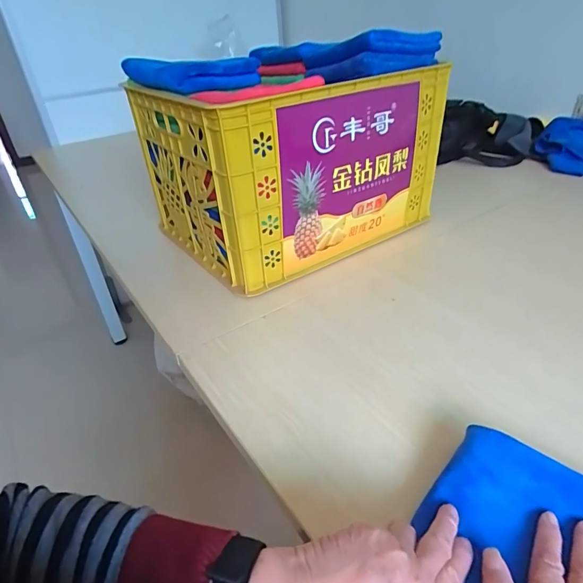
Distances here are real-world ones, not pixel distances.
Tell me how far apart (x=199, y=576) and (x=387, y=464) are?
8.67 inches

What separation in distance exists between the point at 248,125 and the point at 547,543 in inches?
21.30

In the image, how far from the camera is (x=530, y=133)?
4.352 ft

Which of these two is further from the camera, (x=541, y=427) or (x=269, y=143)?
(x=269, y=143)

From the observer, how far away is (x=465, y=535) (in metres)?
0.332

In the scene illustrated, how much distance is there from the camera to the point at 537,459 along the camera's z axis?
0.361 metres

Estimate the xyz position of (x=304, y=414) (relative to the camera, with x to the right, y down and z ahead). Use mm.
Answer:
(14, 136, 465)

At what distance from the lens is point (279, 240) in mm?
675

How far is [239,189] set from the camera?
23.66 inches

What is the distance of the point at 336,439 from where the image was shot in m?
0.442

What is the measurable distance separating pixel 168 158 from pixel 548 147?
112.1cm

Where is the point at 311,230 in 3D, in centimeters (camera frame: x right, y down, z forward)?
(3.4, -10.3, 70.4)

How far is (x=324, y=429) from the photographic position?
1.483 ft

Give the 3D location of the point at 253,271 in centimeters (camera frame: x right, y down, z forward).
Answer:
(-6.2, -3.3, 68.0)

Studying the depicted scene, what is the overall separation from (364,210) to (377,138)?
126 mm

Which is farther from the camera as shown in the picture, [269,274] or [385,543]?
[269,274]

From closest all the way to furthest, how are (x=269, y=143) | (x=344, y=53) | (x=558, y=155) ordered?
(x=269, y=143) < (x=344, y=53) < (x=558, y=155)

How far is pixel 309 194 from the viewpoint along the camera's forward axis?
665 millimetres

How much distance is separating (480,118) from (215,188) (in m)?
1.041

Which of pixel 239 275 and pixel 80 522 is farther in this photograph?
pixel 239 275

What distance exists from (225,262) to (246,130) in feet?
0.771

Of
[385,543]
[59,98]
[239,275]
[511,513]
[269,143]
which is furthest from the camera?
[59,98]

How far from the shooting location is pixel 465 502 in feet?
1.137
